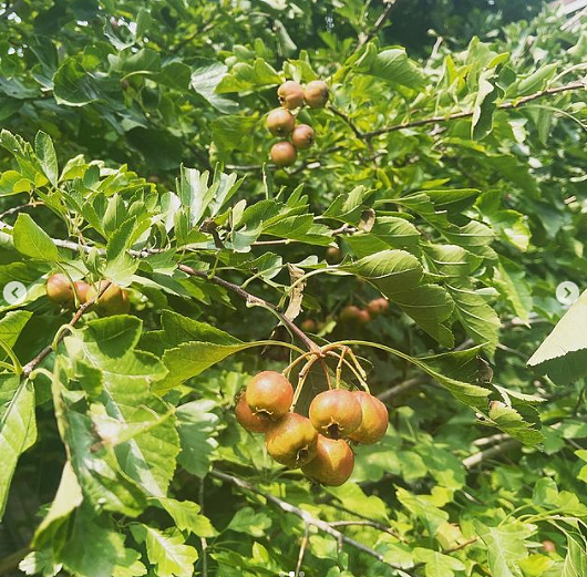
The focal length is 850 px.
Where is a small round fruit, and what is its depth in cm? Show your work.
Location: (336, 413)
Edge pixels: (310, 409), (362, 418)
Size in the image = sqrt((362 - 310)**2 + (418 - 409)**2) = 53 px
True size ~ 2.0 cm
Distance = focal length * true size / size in the image = 850 * 2.0 / 53 = 32.1 cm
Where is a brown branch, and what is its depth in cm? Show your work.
Location: (467, 114)
Edge pixels: (363, 136), (585, 85)
Size in the image = sqrt((585 - 363)**2 + (136 - 85)**2) = 228 px
True size ~ 12.8 cm
Distance = focal length * true size / size in the image = 850 * 12.8 / 228 = 47.7 cm
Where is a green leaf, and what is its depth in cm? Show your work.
Location: (391, 67)
Edge pixels: (362, 55), (425, 80)
Size in the image = sqrt((425 - 362)**2 + (80 - 55)**2) = 68 px
True size ~ 4.0 cm
Distance = focal length * true size / size in the image = 850 * 4.0 / 68 = 50.0 cm
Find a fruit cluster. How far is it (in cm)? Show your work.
Location: (312, 430)
Edge pixels: (236, 405), (377, 441)
Size in the image = sqrt((377 - 236)**2 + (441 - 405)**2) = 146 px
True size ~ 5.7 cm
Distance = focal length * true size / size in the image = 850 * 5.7 / 146 = 33.2 cm
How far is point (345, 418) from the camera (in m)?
0.32
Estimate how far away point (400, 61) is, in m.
0.50
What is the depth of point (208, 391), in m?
0.56
